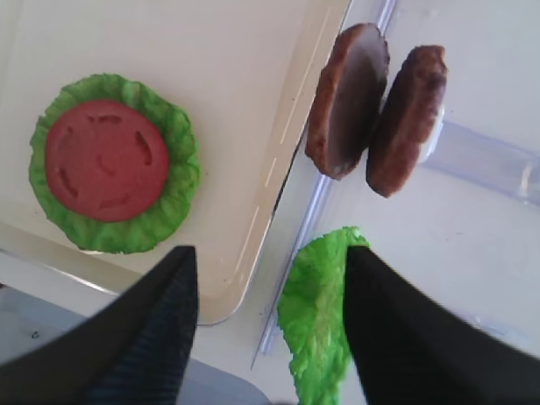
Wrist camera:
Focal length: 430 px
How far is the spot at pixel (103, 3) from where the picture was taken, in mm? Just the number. 304
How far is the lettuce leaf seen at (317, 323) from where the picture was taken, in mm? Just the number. 284
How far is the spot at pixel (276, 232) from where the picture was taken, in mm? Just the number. 316
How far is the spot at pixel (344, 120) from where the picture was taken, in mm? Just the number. 240
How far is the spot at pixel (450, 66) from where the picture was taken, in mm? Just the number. 295
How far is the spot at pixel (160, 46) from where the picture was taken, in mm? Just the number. 305
